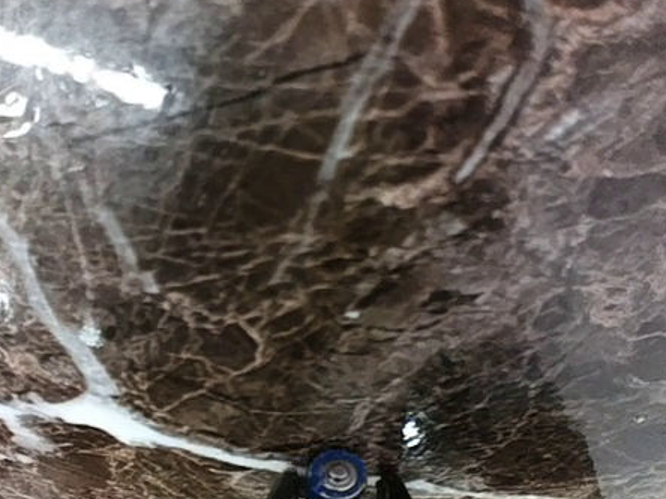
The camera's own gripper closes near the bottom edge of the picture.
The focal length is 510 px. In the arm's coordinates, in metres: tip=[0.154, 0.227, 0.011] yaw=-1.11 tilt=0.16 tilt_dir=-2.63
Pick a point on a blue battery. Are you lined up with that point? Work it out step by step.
Blue battery: pixel (338, 472)
Going straight down, the gripper lands at: (337, 488)
Gap right in the picture ≈ 0.000 m
Gap up in the picture ≈ 0.013 m
Picture right, in the arm's axes = (cos(yaw), sin(yaw)) = (cos(-1.11), sin(-1.11)) = (0.445, -0.896)
Picture up, in the arm's axes = (-sin(yaw), cos(yaw)) = (0.896, 0.445)
Move = gap right × picture right + gap up × picture up = 0.000 × (0.445, -0.896) + 0.013 × (0.896, 0.445) = (0.012, 0.006) m
Goal = tip + move = (0.154, 0.227) + (0.012, 0.006) = (0.166, 0.233) m
Distance to move = √(0.012² + 0.006²) = 0.013 m
Lined up (within 0.02 m)? 0.013 < 0.02, so yes
